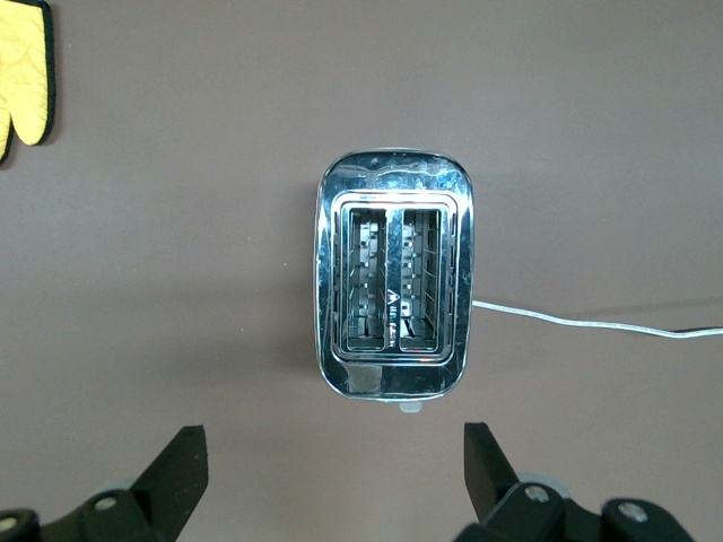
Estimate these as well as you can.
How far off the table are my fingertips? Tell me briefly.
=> I'd estimate 17 in.
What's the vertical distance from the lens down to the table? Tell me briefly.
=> It's 24 in up.
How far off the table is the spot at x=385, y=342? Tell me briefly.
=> It's 7 in up.
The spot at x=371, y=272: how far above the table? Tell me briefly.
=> Its height is 5 in.
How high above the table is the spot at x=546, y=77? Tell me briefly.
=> It's 0 in up.
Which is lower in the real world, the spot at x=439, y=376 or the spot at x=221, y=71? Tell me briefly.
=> It's the spot at x=221, y=71.
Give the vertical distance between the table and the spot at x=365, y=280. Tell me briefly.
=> It's 5 in up.
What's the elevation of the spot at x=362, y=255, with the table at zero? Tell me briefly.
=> It's 5 in up.
